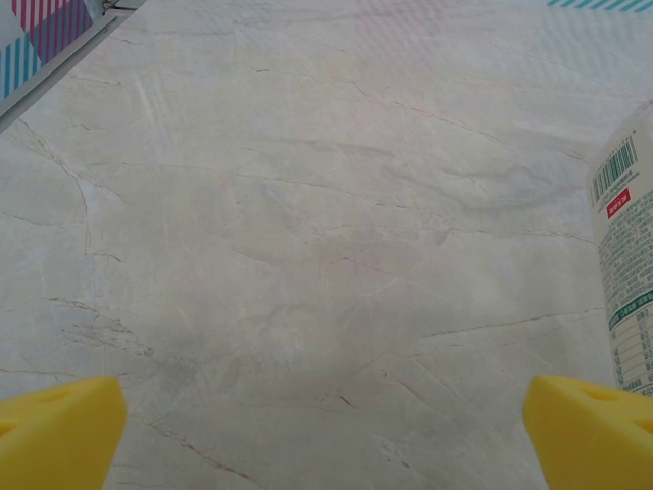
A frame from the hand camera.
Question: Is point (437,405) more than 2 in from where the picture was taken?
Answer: yes

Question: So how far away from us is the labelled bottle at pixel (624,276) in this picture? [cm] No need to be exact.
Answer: ~14 cm

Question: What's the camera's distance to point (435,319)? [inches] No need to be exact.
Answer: ~6 in

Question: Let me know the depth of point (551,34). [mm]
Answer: ~315 mm

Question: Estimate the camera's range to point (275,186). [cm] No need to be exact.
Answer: ~21 cm

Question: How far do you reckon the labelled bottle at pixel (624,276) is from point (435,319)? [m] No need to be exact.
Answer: ~0.07 m

